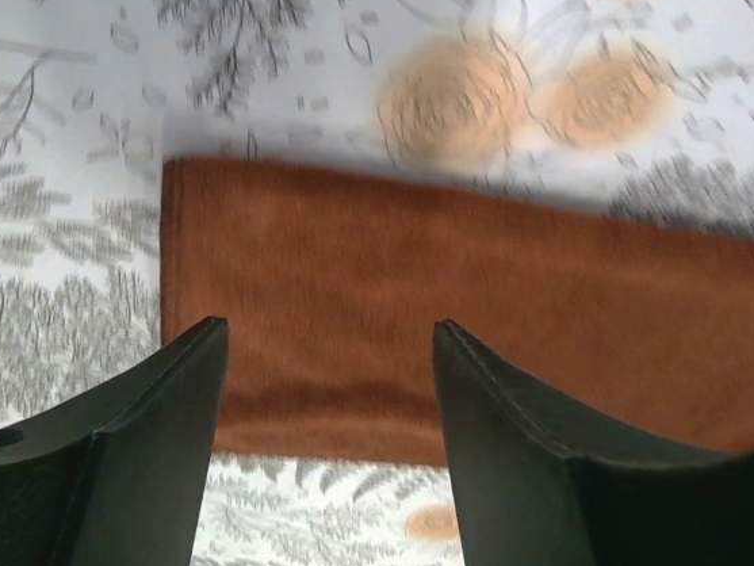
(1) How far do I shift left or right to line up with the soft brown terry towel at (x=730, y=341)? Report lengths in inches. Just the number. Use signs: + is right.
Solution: 5.7
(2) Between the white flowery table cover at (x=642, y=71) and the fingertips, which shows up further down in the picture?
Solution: the fingertips
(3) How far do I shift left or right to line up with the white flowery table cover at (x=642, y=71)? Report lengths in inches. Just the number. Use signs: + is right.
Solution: 3.2
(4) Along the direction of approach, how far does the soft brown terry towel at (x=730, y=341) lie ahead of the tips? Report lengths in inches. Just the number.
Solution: 1.2
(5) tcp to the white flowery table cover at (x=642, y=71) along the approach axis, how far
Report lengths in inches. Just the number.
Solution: 2.1
